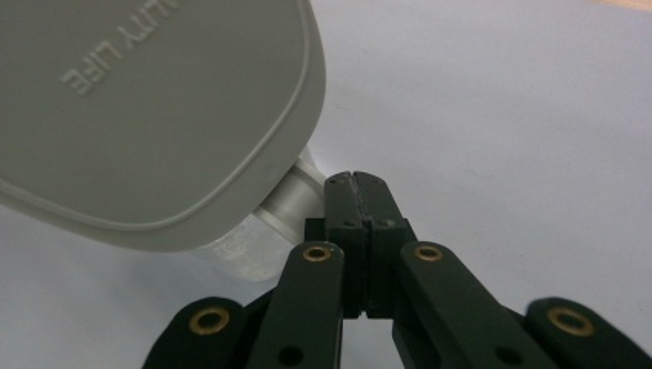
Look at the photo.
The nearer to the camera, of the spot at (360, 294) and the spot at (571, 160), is the spot at (360, 294).
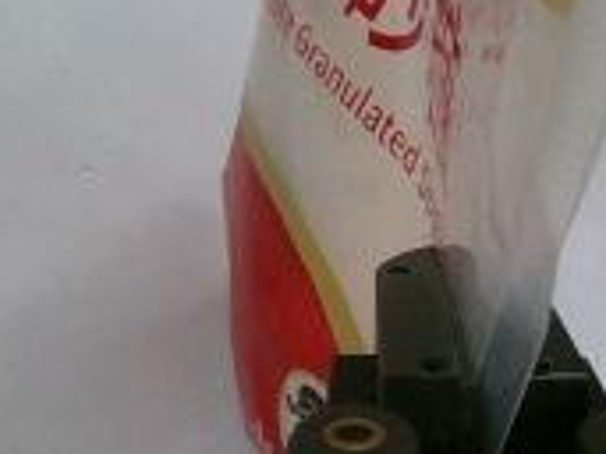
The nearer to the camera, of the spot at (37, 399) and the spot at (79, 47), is the spot at (37, 399).
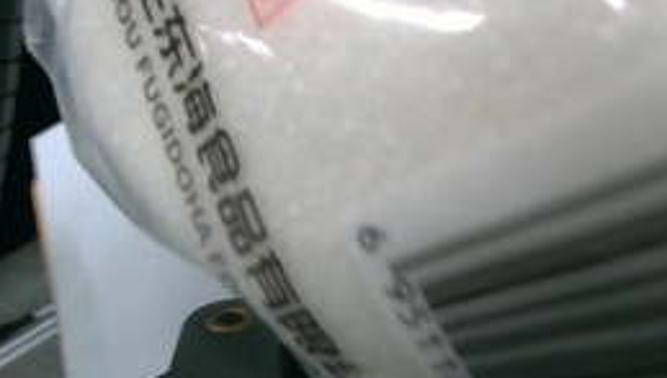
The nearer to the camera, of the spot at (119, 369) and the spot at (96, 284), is the spot at (119, 369).
